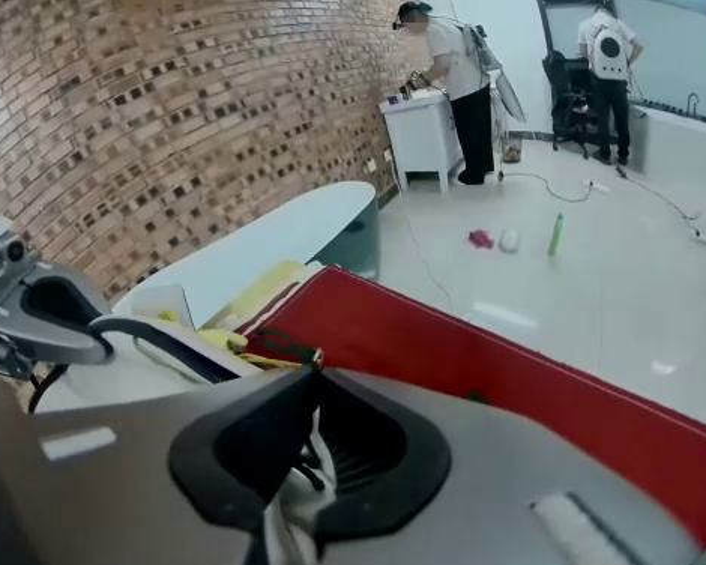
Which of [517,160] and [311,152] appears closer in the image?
[311,152]

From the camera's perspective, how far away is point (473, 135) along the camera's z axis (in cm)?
155.7

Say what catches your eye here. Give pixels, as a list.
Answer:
- bag [126,371]

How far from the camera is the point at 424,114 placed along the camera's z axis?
1.474 metres

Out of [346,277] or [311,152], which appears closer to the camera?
[346,277]

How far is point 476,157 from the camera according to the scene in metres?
1.682

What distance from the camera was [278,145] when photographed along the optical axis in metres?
1.071

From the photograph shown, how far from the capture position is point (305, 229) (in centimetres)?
110.9

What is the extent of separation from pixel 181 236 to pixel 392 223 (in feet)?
4.664

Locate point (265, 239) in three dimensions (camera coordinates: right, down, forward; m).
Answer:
(-0.434, -0.210, 1.051)

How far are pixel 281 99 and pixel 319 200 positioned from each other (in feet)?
2.055

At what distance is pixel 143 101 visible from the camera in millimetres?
513

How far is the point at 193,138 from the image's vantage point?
740 mm

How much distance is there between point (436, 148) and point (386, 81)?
2.429ft

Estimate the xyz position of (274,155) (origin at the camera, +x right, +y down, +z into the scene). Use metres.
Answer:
(-0.423, -0.700, 1.077)

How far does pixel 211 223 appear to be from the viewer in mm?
949

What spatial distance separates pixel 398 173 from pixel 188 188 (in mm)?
1796
